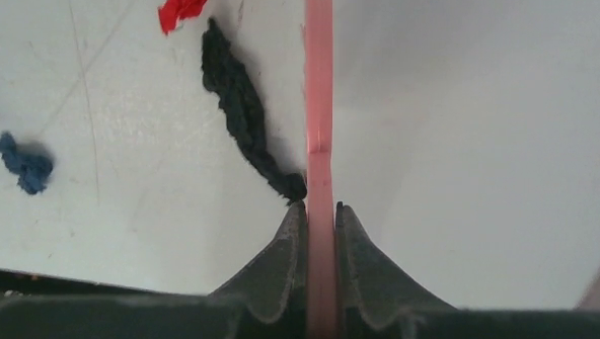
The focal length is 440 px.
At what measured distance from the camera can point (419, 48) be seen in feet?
0.934

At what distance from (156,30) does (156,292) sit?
0.250 m

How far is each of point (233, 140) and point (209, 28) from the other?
0.274ft

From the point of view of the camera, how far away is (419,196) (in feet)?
1.127

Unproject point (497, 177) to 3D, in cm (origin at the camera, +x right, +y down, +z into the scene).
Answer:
(15.2, 0.6, 32.8)

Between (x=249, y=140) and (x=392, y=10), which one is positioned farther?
(x=249, y=140)

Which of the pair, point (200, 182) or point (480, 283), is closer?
point (200, 182)

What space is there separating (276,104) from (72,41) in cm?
14.5

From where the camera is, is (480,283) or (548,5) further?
(480,283)

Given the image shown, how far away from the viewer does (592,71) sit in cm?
28.0

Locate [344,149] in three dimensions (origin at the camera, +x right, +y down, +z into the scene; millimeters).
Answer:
(34, -15, 329)

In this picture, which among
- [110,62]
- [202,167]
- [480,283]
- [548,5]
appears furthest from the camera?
[480,283]

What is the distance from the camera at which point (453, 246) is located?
1.200ft

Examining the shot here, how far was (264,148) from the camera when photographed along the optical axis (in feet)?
1.091

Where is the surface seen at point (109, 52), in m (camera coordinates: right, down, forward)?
(-0.131, -0.081, 0.308)

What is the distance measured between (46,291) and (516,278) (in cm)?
44.8

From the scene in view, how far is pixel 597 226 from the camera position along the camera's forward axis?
13.47 inches

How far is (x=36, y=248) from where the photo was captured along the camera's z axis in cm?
41.1

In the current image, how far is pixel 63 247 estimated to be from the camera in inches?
16.04

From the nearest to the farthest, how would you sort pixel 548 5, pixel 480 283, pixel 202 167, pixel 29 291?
pixel 548 5 < pixel 202 167 < pixel 480 283 < pixel 29 291

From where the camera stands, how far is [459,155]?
0.322m

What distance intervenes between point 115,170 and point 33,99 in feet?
0.250

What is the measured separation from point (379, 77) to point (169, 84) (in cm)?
14.8
